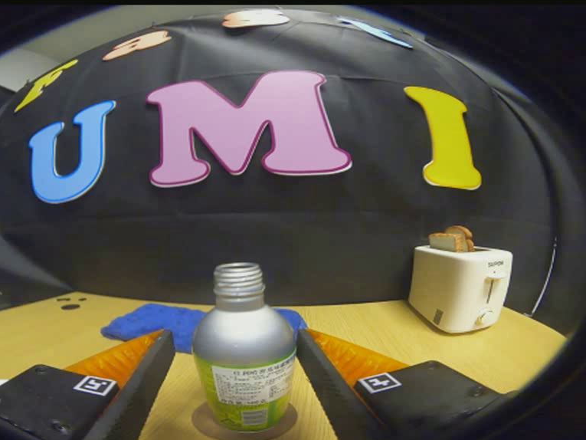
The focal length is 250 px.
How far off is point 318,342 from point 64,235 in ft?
2.05

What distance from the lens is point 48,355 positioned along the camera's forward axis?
0.18 metres

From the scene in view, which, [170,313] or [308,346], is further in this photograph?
[170,313]

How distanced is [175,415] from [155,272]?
0.37m

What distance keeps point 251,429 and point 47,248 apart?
2.095 feet

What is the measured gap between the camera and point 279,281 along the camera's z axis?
482mm

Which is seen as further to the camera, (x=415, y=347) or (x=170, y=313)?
(x=170, y=313)

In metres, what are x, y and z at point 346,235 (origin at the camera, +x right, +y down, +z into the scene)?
(0.107, 0.033, 0.470)

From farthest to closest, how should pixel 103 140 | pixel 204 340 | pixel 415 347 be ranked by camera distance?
pixel 103 140 > pixel 415 347 > pixel 204 340

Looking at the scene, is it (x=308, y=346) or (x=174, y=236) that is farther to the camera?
(x=174, y=236)

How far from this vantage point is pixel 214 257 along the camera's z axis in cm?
45.5

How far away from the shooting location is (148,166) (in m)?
0.41

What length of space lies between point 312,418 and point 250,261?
1.137ft

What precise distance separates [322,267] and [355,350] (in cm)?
37.1

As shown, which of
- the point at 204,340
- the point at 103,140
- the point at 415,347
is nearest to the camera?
the point at 204,340

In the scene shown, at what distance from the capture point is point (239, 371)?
108 mm

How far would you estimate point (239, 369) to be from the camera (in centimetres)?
10.8

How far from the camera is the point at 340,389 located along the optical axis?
0.08m

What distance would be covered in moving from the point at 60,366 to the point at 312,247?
517mm

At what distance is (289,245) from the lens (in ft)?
1.53

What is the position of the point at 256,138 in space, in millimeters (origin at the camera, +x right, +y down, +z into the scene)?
(-58, -170, 418)

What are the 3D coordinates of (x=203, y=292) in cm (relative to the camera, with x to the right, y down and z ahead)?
(-18.8, 17.6, 47.0)

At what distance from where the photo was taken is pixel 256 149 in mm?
425
